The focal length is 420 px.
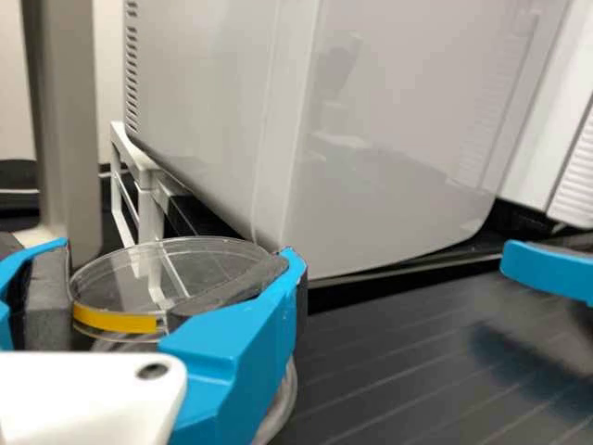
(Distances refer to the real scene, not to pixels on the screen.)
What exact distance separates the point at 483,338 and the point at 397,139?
0.464 feet

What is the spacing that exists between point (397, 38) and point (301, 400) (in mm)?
204

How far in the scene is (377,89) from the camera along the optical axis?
250 millimetres

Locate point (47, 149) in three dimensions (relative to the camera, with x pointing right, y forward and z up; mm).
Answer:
(-146, 248, 41)

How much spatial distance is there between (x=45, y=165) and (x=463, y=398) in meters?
0.272

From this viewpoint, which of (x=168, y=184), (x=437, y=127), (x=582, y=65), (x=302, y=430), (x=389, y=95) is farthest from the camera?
(x=168, y=184)

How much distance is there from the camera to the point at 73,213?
10.19 inches

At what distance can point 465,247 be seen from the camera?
423 mm

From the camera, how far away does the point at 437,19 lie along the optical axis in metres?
0.256

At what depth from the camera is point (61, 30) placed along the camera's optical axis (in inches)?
8.51

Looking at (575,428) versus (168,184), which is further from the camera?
(168,184)

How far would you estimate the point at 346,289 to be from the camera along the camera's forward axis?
333 mm

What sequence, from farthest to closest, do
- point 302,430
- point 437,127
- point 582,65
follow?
1. point 582,65
2. point 437,127
3. point 302,430

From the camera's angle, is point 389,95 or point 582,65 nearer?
point 389,95

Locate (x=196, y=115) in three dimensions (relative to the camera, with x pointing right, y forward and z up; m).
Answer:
(-0.075, 0.322, 0.080)

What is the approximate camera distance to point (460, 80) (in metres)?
0.295

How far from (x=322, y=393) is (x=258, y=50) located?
19.2cm

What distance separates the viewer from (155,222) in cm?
50.9

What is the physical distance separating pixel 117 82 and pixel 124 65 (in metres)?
0.679

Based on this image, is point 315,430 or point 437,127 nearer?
point 315,430

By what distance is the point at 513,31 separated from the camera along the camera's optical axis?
0.312 metres

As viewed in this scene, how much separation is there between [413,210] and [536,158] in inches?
7.14

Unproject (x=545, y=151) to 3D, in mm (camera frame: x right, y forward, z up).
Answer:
(247, 412, 66)
